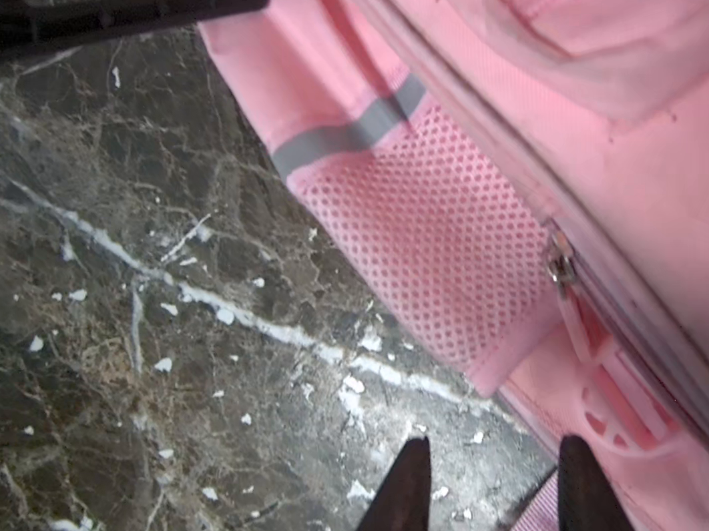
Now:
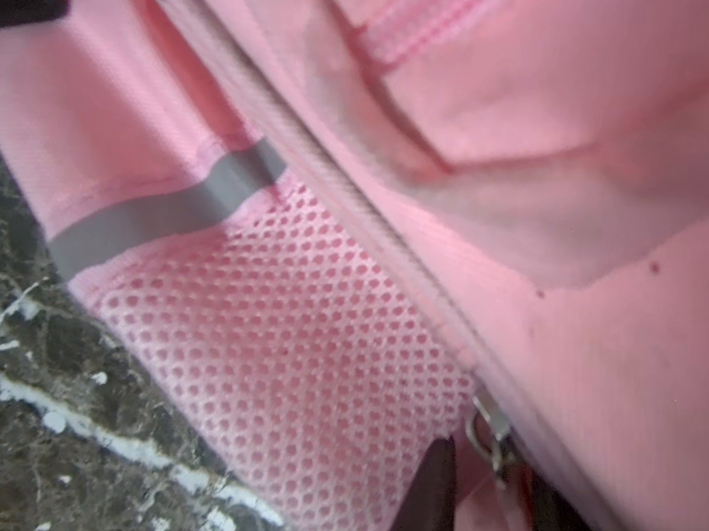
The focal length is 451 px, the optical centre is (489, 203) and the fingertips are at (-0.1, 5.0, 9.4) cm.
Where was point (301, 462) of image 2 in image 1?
[432, 301]
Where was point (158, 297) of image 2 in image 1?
[341, 189]
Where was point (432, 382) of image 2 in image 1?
[518, 255]
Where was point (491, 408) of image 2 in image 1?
[563, 241]
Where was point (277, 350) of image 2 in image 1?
[414, 229]
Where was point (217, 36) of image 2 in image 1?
[393, 13]
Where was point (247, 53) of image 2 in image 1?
[412, 23]
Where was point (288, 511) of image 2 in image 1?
[422, 338]
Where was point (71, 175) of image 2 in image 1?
[283, 109]
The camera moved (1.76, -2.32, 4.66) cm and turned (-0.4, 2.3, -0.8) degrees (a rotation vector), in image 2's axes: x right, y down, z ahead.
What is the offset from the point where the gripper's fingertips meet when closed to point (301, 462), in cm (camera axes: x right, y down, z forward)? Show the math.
Match in image 1: (432, 301)
Lens distortion: small
Corrected for the turn = (432, 301) rotated by (0.4, -2.3, 0.8) degrees = (412, 297)
Shift in y = 297 - 462 = -165 px
Pixels from centre = 297 - 203 = 94 px
Depth = (focal length · move down - pixels from centre · move ahead) / shift = (451 · (-2.32) - 94 · 4.66) / (-165) = (-1046.32 - 438.04) / (-165) = -1484.36 / (-165) = 9.0 cm
Right of the camera ≈ -3.8 cm
Down from the camera ≈ 4.9 cm
Offset = (right, down, depth) - fingertips = (-3.8, 4.9, 9.0) - (-0.1, 5.0, 9.4) = (-3.7, -0.1, -0.4) cm
Between the fingers? maybe
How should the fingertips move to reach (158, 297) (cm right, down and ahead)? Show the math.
Match in image 1: (341, 189)
Lens distortion: small
Corrected for the turn = (341, 189) rotated by (0.4, -2.3, 0.8) degrees = (321, 183)
Shift in x = 321 - 158 = 163 px
Pixels from centre = 321 - 489 = -168 px
Depth = (focal length · move right - pixels from centre · move ahead) / shift = (451 · 1.76 - (-168) · 4.66) / 163 = (793.76 - (-782.88)) / 163 = 1576.64 / 163 = 9.7 cm
Right of the camera = (x - centre x) · depth / focal length = (158 - 489) · 9.7 / 451 = -7.1 cm
Down from the camera = (y - centre y) · depth / focal length = (297 - 203) · 9.7 / 451 = 2.0 cm
Offset = (right, down, depth) - fingertips = (-7.1, 2.0, 9.7) - (-0.1, 5.0, 9.4) = (-7.0, -3.0, 0.3) cm
Between the fingers? no
